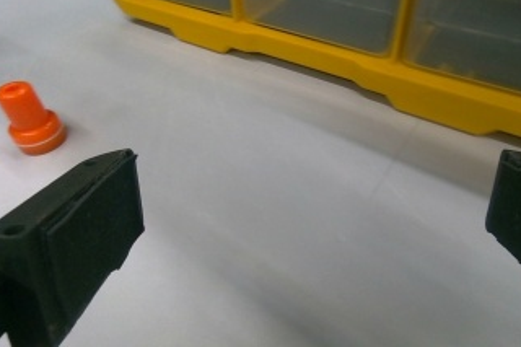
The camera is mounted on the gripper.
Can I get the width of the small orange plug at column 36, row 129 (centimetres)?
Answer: 2.4 centimetres
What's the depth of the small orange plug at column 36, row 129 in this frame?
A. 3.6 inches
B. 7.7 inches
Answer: B. 7.7 inches
